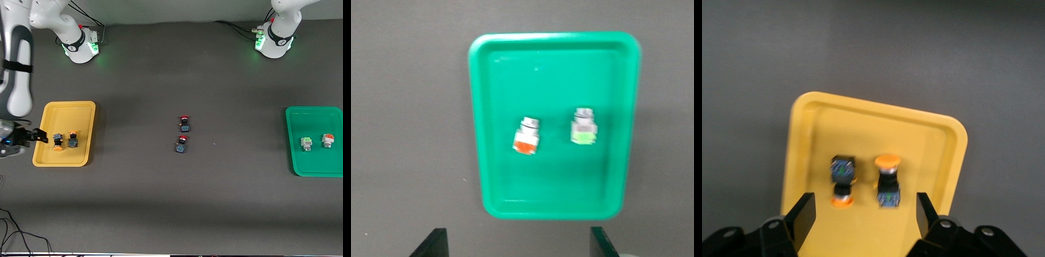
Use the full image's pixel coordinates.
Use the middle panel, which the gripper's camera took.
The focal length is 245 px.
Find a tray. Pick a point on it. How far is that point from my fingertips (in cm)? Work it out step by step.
Where the fingertips would meet: pixel (519, 243), depth ≈ 16.4 cm
Tray: pixel (552, 67), depth ≈ 40.4 cm
Forward = object depth - fingertip depth = 40.4 - 16.4 = 24.0 cm
Right of the fingertips ≈ 3.9 cm
Down from the fingertips ≈ -20.1 cm
Distance = sqrt(forward^2 + right^2 + down^2) = sqrt(24.0^2 + 3.9^2 + (-20.1)^2) = 31.5 cm
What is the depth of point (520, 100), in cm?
42.5
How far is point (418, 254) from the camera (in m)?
0.119
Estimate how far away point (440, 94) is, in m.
0.425
